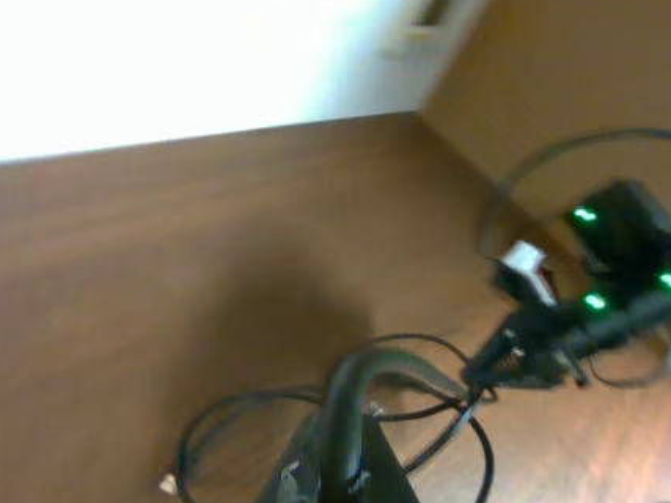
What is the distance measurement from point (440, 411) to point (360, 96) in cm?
57.9

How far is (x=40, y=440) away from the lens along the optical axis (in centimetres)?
38.1

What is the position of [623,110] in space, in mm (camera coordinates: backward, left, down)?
(-842, -483, -236)

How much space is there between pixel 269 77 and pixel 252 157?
0.374 feet

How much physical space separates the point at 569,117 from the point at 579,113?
0.018 meters

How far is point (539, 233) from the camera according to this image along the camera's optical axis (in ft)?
3.142

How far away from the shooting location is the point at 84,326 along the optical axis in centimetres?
45.9

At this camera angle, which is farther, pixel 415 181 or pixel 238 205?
pixel 415 181

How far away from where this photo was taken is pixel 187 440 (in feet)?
1.397

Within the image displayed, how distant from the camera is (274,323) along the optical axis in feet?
1.802

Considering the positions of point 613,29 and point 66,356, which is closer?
point 66,356

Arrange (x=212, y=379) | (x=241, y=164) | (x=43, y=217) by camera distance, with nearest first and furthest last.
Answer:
(x=212, y=379) < (x=43, y=217) < (x=241, y=164)

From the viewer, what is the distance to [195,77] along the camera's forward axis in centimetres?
63.5

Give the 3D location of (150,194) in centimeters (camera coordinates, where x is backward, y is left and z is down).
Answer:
(-60.4, 21.7, -6.7)

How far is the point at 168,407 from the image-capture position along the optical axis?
17.28 inches

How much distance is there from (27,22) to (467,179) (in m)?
0.750

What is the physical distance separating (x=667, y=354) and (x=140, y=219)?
33.69 inches

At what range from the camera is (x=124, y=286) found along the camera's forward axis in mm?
504

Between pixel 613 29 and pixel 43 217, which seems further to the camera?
pixel 613 29

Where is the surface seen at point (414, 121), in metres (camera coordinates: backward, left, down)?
(-1.060, -0.163, -0.269)

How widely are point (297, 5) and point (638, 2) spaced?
0.548m

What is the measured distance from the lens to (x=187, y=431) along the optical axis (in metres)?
0.431

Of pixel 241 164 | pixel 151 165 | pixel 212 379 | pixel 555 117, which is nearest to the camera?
pixel 212 379
